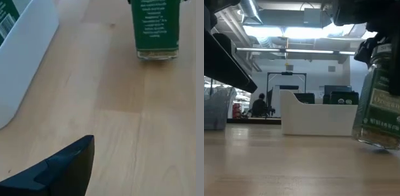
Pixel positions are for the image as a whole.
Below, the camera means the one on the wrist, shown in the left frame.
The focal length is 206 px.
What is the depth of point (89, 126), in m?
0.188
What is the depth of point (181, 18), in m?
0.259
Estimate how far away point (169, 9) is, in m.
0.171
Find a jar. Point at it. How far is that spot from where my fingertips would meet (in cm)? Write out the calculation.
Where the fingertips would meet: at (140, 145), depth: about 11.0 cm
Jar: at (155, 25), depth: about 18.2 cm
Ahead = object depth - fingertip depth = 18.2 - 11.0 = 7.2 cm
Right of the fingertips: about 1.9 cm
Down from the fingertips: about -9.4 cm
Straight-line distance = sqrt(ahead^2 + right^2 + down^2) = sqrt(7.2^2 + 1.9^2 + (-9.4)^2) = 12.0 cm
